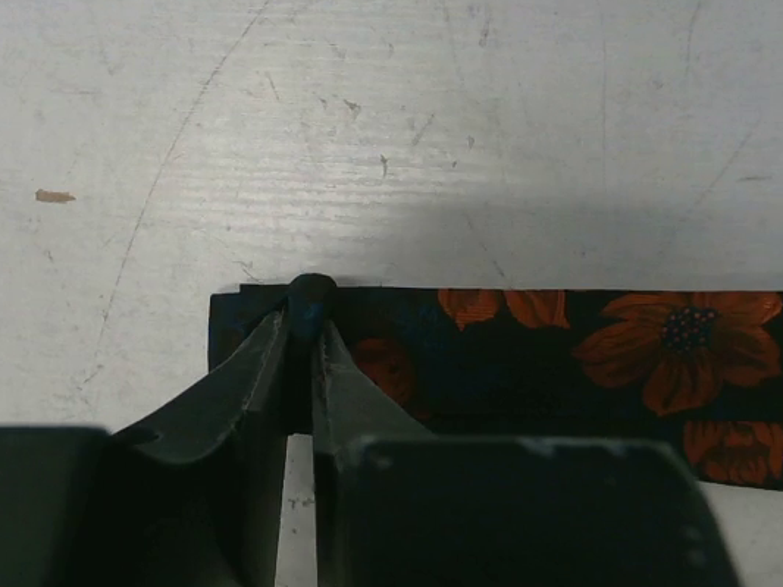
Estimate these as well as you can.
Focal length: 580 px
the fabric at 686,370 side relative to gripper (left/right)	Right.
